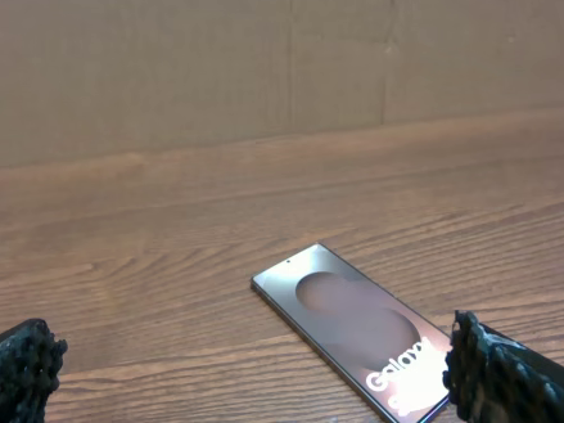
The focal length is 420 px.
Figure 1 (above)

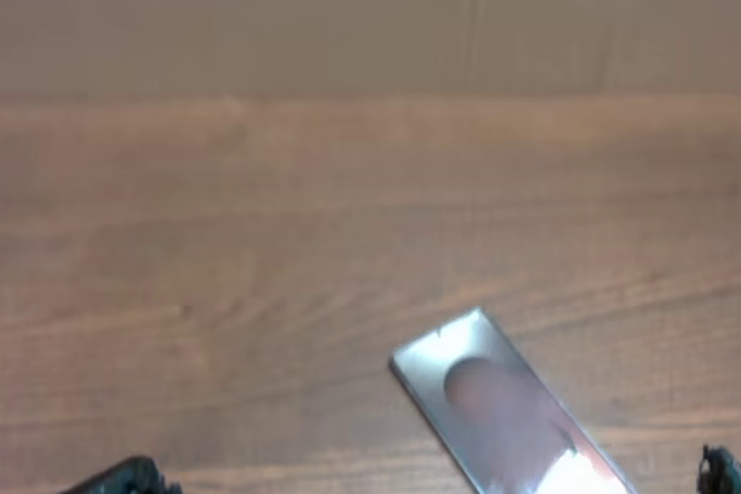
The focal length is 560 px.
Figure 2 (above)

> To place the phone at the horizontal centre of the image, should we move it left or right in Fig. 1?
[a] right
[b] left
[b]
